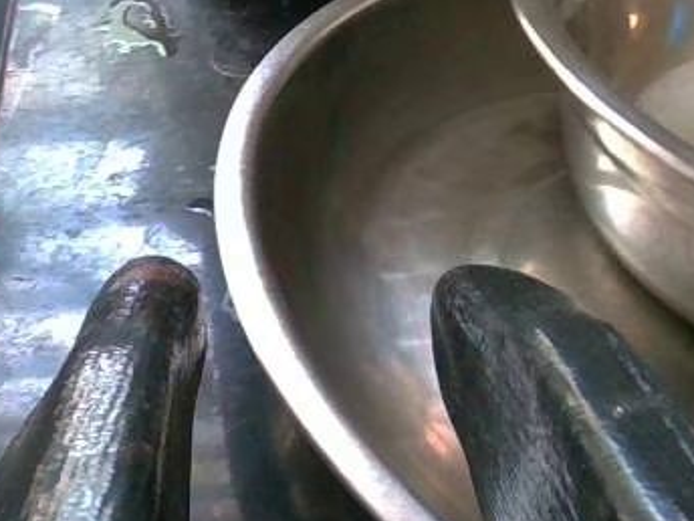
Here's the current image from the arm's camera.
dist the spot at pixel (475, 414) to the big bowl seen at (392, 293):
6.8 cm
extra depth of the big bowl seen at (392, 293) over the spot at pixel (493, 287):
6.3 cm
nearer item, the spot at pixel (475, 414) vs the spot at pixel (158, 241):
the spot at pixel (475, 414)
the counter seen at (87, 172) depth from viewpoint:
18.0 cm
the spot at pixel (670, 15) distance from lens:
17.7 cm
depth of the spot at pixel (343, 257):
15.8 cm
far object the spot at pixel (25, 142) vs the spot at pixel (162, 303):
the spot at pixel (25, 142)
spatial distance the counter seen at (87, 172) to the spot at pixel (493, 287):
11.8 cm
